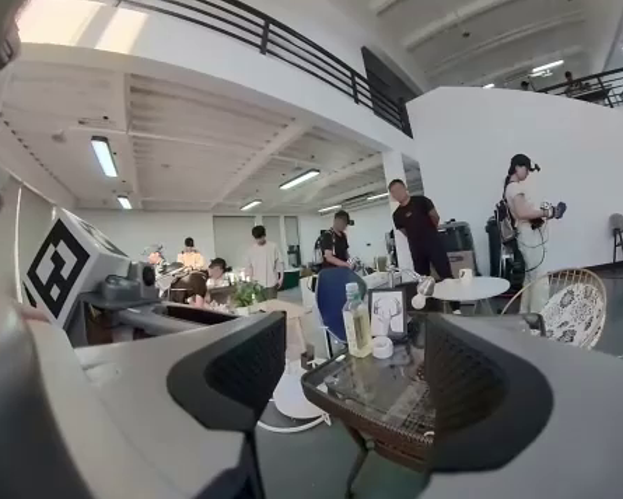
Prompt: What's the camera's distance to the table at x=370, y=393 in m?
Response: Approx. 0.50 m.

Prompt: I'd like the distance from the camera to the point at x=527, y=65. In m, please.
Response: Approx. 2.28 m.

Prompt: For the point at x=374, y=46 and the point at x=184, y=129, whose distance to the camera is larger?
Response: The point at x=374, y=46.

